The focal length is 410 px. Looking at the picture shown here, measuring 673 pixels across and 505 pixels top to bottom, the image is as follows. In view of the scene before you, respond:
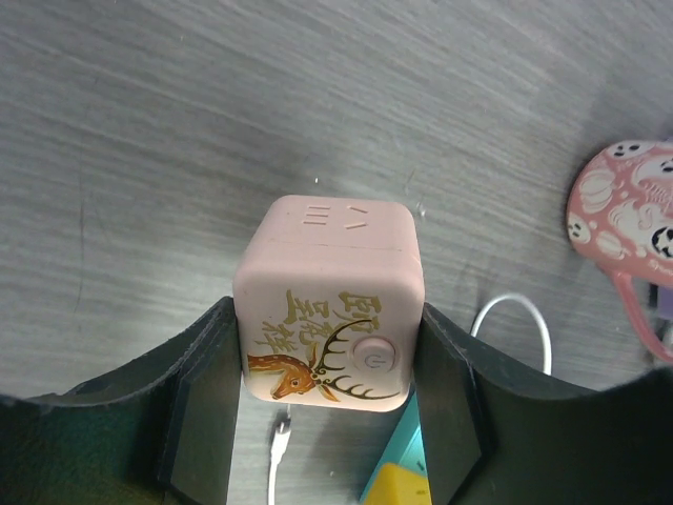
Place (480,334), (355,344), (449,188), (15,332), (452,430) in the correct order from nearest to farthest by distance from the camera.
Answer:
(452,430) < (355,344) < (15,332) < (449,188) < (480,334)

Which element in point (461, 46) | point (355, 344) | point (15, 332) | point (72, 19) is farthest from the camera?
point (461, 46)

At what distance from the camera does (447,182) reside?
0.244 m

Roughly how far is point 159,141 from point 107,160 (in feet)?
0.075

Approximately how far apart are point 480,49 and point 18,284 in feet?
0.839

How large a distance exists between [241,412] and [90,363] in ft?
0.280

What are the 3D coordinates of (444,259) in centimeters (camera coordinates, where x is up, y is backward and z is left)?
(-0.3, -26.1, -6.7)

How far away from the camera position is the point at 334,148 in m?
0.212

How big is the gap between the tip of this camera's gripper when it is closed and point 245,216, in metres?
0.080

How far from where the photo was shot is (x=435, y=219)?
0.817ft

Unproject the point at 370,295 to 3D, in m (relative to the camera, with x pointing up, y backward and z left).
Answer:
(-0.011, -0.114, -0.009)

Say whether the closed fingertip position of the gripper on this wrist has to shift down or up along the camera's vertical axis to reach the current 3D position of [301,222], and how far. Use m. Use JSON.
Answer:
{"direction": "up", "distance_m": 0.029}

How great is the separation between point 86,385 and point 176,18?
156 mm

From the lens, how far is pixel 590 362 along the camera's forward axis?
35.9 cm

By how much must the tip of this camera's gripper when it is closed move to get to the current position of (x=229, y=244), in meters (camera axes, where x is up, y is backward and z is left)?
(0.023, -0.057, 0.051)

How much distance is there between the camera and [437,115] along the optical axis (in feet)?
0.749

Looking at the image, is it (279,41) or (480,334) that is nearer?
(279,41)

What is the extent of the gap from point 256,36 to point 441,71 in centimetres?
10.0

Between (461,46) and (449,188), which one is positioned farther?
(449,188)

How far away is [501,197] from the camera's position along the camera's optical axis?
263 millimetres

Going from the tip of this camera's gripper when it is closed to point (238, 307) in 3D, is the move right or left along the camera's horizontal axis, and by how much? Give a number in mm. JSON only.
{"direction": "left", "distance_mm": 26}

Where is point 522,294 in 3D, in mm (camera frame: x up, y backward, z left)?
(-28, -299, -134)

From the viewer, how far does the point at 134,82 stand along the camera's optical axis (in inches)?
6.72

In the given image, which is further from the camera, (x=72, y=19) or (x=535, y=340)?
(x=535, y=340)

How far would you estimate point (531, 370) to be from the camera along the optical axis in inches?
3.17

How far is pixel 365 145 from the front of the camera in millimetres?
218

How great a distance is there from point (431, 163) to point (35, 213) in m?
0.195
